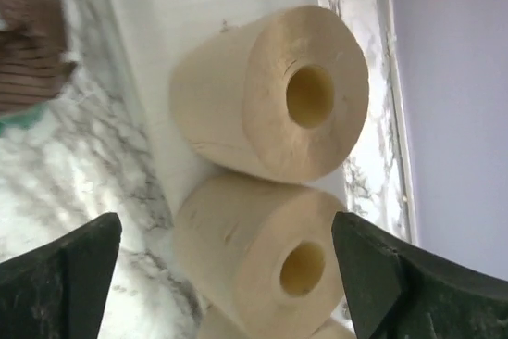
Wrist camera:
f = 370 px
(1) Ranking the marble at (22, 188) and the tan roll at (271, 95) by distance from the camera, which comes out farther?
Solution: the marble
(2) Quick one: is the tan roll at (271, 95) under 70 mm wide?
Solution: no
